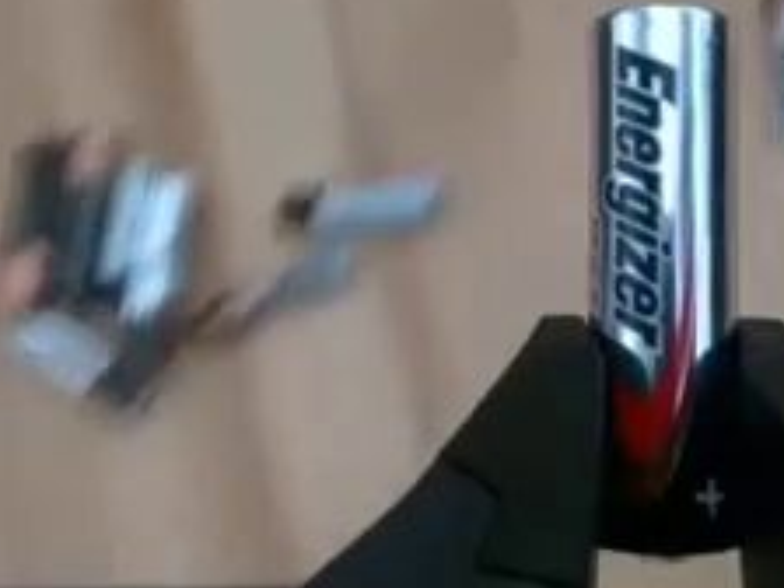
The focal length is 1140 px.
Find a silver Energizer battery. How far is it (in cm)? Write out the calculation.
Pixel: (659, 194)
Edge pixels: (658, 8), (667, 550)
Size in the image = sqrt((667 - 658)^2 + (550 - 8)^2) = 542 px
Actual size ≈ 4.7 cm
Distance = focal length * actual size / size in the image = 1140 * 4.7 / 542 = 9.9 cm
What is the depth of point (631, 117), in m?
0.102
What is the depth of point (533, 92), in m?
0.307
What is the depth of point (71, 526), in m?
0.289
